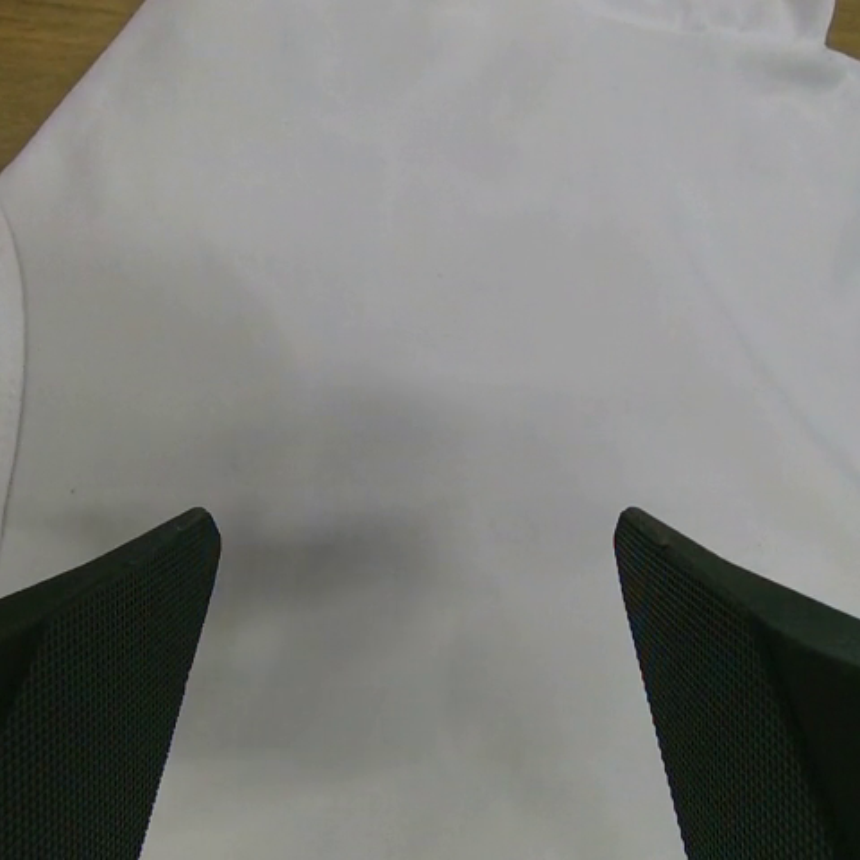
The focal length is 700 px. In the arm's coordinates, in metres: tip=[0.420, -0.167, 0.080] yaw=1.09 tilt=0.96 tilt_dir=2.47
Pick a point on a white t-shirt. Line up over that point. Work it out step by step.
White t-shirt: pixel (407, 285)
Where the gripper would land: (365, 513)
Gap right in the image ≈ 0.011 m
Gap up in the image ≈ 0.068 m
Image right, in the arm's axes = (cos(yaw), sin(yaw)) = (cos(1.09), sin(1.09)) = (0.462, 0.887)
Image up, in the arm's axes = (-sin(yaw), cos(yaw)) = (-0.887, 0.462)
Move = gap right * image right + gap up * image up = 0.011 * (0.462, 0.887) + 0.068 * (-0.887, 0.462) = (-0.055, 0.041) m
New position = tip + move = (0.420, -0.167) + (-0.055, 0.041) = (0.365, -0.126) m
Distance to move = sqrt((-0.055)^2 + 0.041^2) = 0.069 m
Lined up before the move (within 0.02 m)? 0.069 >= 0.02, so no
